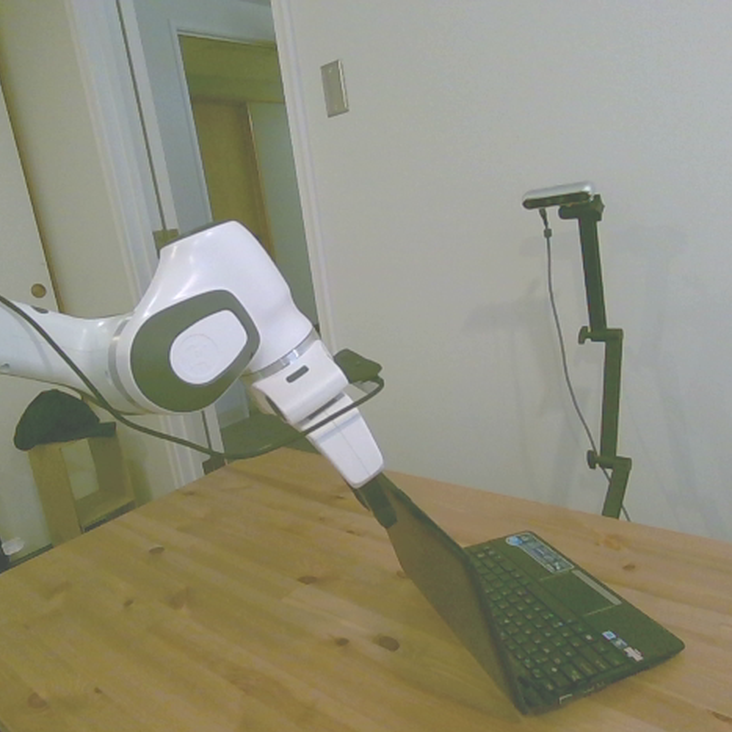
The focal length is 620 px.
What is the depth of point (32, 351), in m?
0.519
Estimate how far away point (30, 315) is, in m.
0.520
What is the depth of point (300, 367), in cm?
55.4
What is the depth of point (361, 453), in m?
0.537
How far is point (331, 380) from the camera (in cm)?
52.9
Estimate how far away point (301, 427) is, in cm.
53.3
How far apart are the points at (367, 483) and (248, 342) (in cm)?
19.2
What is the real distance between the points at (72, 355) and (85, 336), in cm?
2.0
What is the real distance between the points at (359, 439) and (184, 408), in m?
0.149
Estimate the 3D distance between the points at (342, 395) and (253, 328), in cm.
9.7
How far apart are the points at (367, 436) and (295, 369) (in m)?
0.089
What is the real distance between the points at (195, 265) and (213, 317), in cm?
5.2
